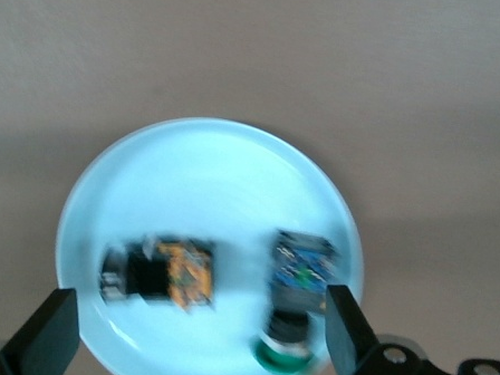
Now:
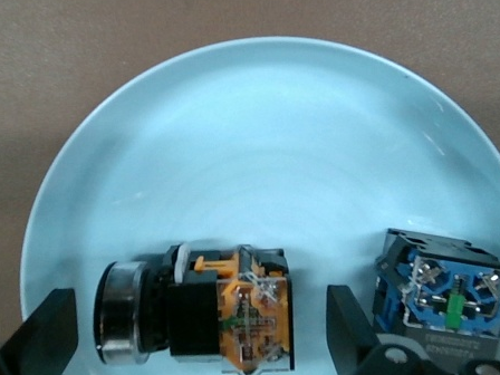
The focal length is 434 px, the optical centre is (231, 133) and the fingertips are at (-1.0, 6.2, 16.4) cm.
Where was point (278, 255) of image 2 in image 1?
[207, 242]
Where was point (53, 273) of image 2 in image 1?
[75, 252]
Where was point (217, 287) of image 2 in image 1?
[169, 263]
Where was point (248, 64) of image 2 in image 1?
[191, 131]
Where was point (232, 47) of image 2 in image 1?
[180, 124]
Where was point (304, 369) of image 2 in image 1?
[221, 310]
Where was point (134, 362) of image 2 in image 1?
[123, 304]
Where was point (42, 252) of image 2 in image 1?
[70, 239]
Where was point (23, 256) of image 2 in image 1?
[59, 242]
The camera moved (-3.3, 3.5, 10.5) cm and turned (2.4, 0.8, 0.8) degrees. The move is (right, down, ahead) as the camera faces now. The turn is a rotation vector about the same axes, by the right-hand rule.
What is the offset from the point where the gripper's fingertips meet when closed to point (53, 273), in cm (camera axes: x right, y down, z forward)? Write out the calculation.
Same point in image 1: (75, 252)
Lens distortion: small, but the parallax is too slight for a reliable depth
Depth ≈ 16.2 cm
Right of the camera = (x - centre x) · depth / focal length = (53 - 231) · 16.2 / 434 = -6.6 cm
Down from the camera = (y - centre y) · depth / focal length = (273 - 133) · 16.2 / 434 = 5.2 cm
Offset = (right, down, depth) - fingertips = (-6.6, 5.2, 16.2) - (-1.0, 6.2, 16.4) = (-5.6, -1.0, -0.2) cm
Between the fingers? no
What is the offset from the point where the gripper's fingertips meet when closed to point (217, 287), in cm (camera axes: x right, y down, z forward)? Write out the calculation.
Same point in image 1: (169, 263)
Lens distortion: small
With the camera's turn undone = (169, 263) rotated by (-2.4, -0.8, -0.8) degrees = (164, 284)
Shift in x = 164 - 217 = -53 px
Pixels from centre = 164 - 231 = -67 px
Depth = (focal length · move right - pixels from centre · move ahead) / shift = (434 · (-3.3) - (-67) · 10.5) / (-53) = (-1432.2 - (-703.5)) / (-53) = -728.7 / (-53) = 13.7 cm
Right of the camera = (x - centre x) · depth / focal length = (217 - 231) · 13.7 / 434 = -0.4 cm
Down from the camera = (y - centre y) · depth / focal length = (287 - 133) · 13.7 / 434 = 4.9 cm
Offset = (right, down, depth) - fingertips = (-0.4, 4.9, 13.7) - (-1.0, 6.2, 16.4) = (0.6, -1.3, -2.7) cm
Between the fingers? maybe
